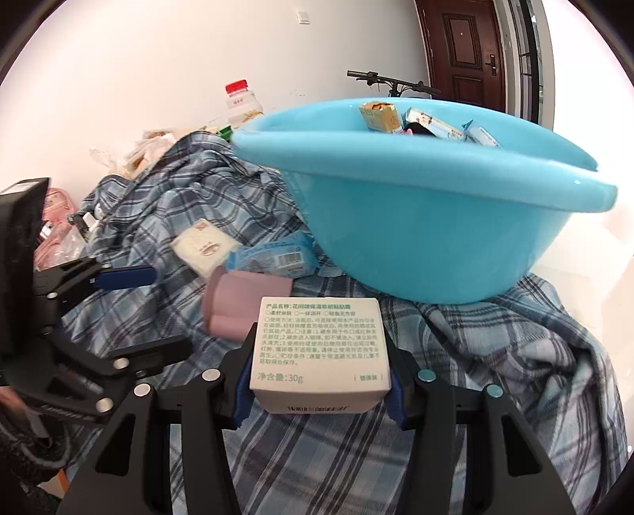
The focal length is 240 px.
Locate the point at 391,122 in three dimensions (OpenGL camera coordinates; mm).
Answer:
(73, 142, -205)

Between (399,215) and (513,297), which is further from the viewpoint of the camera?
(513,297)

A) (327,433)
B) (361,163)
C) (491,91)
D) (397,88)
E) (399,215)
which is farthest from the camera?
(491,91)

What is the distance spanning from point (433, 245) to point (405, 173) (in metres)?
0.05

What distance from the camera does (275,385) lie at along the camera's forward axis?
77 millimetres

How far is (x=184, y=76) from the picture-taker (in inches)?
20.22

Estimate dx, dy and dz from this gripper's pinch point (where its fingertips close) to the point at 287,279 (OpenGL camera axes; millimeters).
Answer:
(-26, 25, -70)

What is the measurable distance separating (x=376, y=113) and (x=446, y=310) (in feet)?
0.64

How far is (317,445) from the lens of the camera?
117 mm

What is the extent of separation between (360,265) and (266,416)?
0.382 feet

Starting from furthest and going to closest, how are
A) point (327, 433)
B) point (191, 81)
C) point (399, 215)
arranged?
point (191, 81) > point (327, 433) > point (399, 215)

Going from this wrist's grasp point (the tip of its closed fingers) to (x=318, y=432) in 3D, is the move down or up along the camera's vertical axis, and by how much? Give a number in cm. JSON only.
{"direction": "down", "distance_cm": 6.4}

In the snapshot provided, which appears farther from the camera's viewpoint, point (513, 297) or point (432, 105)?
point (432, 105)

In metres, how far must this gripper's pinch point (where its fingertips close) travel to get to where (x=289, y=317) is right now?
0.04

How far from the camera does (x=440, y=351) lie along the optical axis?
0.12 m

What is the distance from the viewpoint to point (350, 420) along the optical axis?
0.12 metres

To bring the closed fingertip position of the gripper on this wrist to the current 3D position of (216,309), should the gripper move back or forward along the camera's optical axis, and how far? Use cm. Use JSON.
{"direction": "forward", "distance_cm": 3.4}

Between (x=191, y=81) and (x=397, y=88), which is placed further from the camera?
(x=397, y=88)

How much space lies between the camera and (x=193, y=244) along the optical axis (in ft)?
0.78

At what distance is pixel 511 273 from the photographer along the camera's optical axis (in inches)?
4.27

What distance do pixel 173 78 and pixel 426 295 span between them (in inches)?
34.08

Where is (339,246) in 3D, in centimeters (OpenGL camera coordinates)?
(1.3, 1.1, -14.7)

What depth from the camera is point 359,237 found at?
0.12 metres

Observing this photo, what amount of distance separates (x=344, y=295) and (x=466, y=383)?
11.5cm

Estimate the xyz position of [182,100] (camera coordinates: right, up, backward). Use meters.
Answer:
(-0.429, 0.524, -0.551)

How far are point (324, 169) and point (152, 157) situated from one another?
1.554 ft

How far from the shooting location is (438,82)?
2.46 meters
